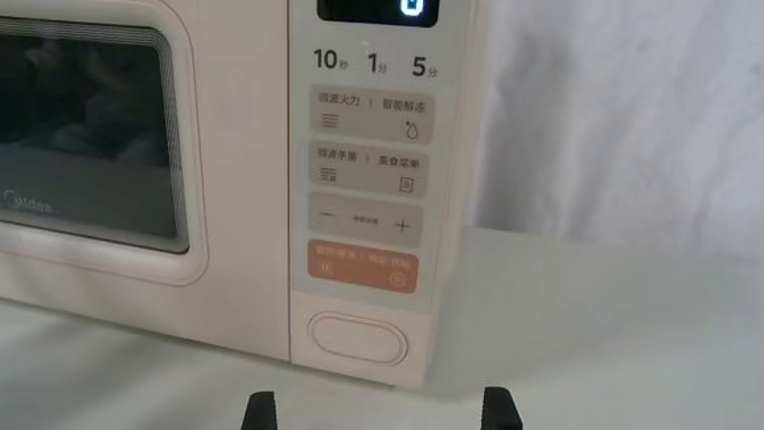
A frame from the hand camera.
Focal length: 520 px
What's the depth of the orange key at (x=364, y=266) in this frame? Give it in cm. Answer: 27.1 centimeters
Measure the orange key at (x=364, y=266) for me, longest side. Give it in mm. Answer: 58 millimeters
